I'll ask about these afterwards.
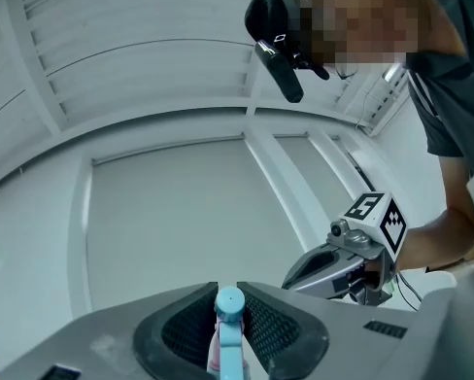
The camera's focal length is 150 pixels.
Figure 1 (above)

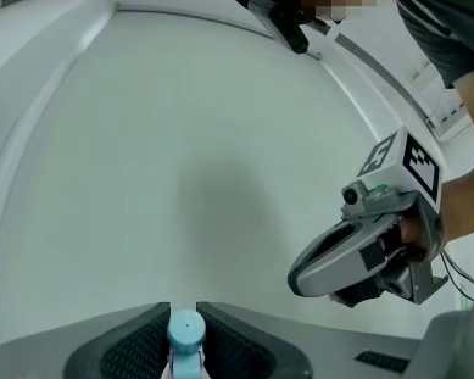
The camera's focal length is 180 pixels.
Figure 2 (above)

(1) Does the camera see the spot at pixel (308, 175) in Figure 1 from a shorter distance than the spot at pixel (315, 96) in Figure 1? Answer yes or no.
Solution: yes
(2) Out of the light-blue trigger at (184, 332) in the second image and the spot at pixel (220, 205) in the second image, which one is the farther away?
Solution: spot at pixel (220, 205) in the second image
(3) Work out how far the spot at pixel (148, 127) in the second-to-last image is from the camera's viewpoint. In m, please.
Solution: 1.08
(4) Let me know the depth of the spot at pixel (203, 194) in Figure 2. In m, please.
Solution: 0.40
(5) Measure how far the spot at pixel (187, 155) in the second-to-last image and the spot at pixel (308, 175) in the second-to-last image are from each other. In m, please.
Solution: 1.14
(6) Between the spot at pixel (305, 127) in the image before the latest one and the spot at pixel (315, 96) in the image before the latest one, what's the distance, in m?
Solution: 0.46
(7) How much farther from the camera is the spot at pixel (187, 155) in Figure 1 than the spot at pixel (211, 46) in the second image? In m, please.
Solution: 0.44
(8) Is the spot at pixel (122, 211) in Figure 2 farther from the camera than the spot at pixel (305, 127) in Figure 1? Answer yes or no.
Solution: no
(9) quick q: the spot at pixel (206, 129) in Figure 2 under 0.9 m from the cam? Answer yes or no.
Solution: yes
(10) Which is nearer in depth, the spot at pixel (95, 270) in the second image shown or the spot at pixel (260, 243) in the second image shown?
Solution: spot at pixel (95, 270) in the second image shown
